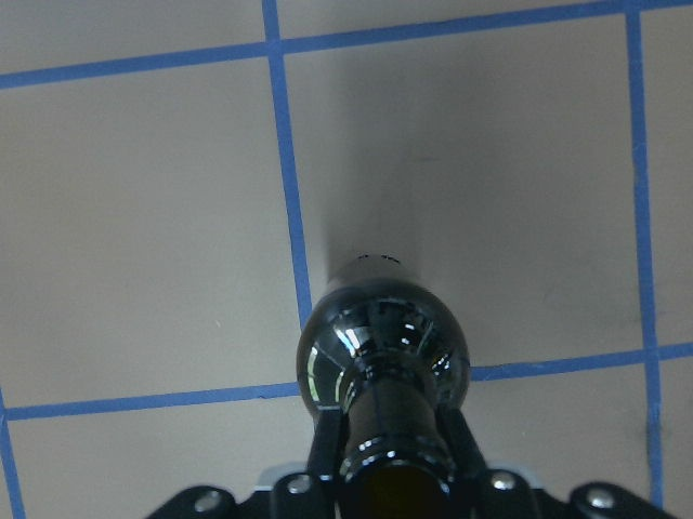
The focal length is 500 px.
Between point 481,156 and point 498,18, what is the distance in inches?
3.57

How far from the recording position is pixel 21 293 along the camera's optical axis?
36.0 cm

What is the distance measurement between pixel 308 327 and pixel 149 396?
222 mm

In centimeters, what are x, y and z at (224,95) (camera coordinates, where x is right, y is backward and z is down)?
(-8.6, -34.2, -11.1)

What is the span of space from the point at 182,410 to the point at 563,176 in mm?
319

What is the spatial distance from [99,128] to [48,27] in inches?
2.93

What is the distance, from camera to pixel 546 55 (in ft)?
1.10

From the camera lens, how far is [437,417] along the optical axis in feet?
0.50

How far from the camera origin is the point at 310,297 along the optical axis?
357 millimetres

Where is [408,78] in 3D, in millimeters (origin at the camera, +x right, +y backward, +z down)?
(39, -338, -122)

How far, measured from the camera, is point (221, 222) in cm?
35.2

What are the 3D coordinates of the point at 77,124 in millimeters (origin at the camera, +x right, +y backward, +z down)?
(-189, -345, -93)

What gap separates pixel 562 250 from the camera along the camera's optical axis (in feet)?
1.15

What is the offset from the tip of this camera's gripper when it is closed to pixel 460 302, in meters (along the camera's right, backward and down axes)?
(0.066, -0.195, -0.028)

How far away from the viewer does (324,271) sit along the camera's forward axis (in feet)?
1.16

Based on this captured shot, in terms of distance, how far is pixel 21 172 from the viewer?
0.35m

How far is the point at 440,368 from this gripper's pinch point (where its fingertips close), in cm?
3.9

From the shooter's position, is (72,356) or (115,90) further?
(72,356)

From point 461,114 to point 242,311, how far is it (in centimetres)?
20.6

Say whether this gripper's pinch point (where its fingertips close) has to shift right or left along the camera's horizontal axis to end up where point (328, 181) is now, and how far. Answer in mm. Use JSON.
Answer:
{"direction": "left", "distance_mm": 28}

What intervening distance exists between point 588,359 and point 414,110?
0.21m

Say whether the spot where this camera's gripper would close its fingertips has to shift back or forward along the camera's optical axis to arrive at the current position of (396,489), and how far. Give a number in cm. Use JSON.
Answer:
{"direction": "back", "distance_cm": 5.2}

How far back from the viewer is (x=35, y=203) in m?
0.35
